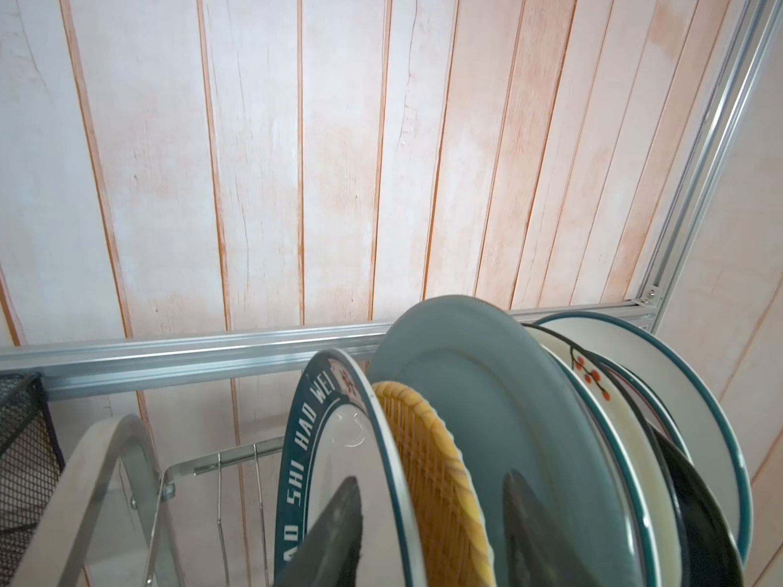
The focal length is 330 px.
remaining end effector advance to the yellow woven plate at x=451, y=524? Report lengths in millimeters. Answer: I'd say 19 mm.
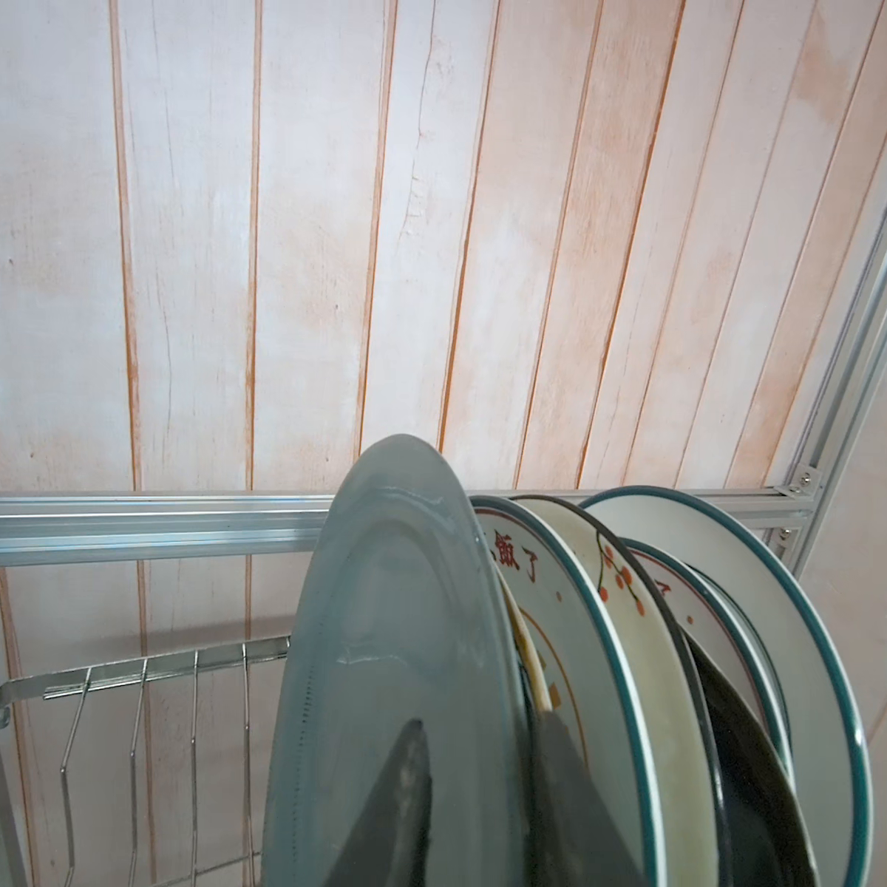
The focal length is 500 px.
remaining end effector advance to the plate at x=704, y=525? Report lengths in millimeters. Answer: I'd say 115 mm.
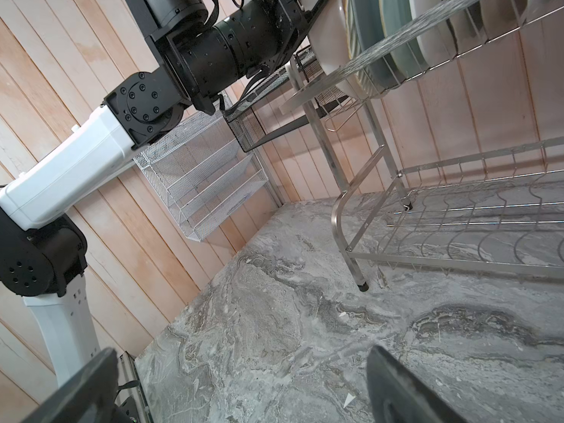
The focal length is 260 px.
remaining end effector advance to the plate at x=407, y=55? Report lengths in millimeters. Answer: I'd say 246 mm.
